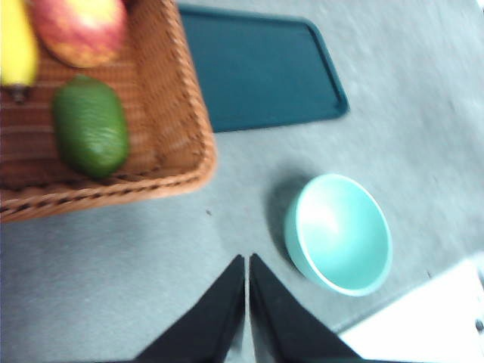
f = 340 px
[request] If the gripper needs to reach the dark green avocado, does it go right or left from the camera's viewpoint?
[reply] left
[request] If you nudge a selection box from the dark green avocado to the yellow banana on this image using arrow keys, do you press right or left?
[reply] left
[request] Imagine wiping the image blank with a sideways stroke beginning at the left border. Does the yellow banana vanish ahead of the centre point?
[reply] yes
